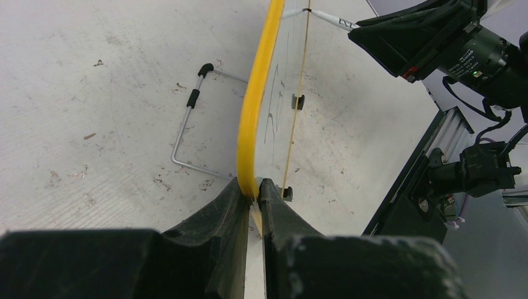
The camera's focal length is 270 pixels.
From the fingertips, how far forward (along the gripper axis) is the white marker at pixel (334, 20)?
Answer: 269 mm
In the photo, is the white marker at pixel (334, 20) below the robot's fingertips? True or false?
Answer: false
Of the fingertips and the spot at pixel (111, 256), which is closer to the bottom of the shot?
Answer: the spot at pixel (111, 256)
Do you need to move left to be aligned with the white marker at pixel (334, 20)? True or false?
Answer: false
